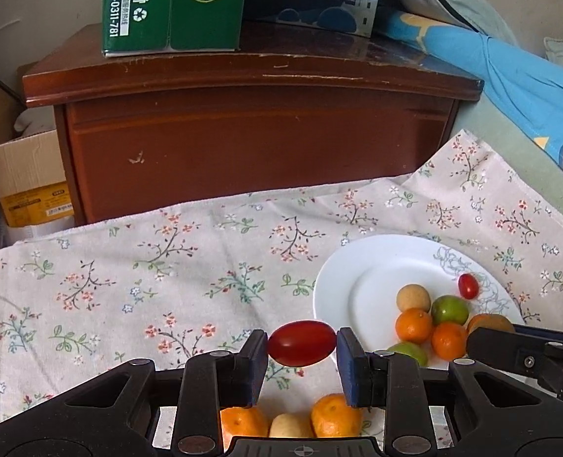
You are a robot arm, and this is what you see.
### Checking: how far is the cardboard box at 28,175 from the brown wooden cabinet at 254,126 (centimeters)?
Around 30.8 cm.

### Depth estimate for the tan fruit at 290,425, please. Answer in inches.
Somewhere near 7.8 in.

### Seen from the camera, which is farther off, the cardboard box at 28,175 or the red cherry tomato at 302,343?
My answer is the cardboard box.

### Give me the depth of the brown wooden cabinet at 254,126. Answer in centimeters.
Estimated at 34.7 cm.

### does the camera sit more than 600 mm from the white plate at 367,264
nope

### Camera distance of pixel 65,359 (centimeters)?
Somewhere near 23.1 cm.

